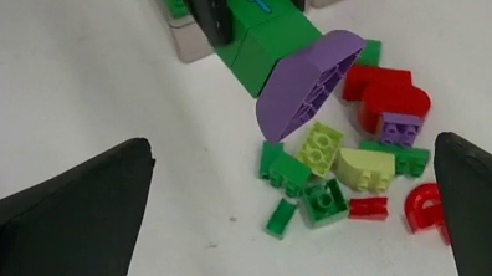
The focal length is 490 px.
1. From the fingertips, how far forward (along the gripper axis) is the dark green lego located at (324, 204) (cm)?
10.8 cm
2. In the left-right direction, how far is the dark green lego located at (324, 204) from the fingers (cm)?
1.9 cm right
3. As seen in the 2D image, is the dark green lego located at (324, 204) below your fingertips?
yes
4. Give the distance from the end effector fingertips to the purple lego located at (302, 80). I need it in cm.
6.0 cm
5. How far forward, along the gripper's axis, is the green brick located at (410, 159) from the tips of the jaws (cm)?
14.2 cm
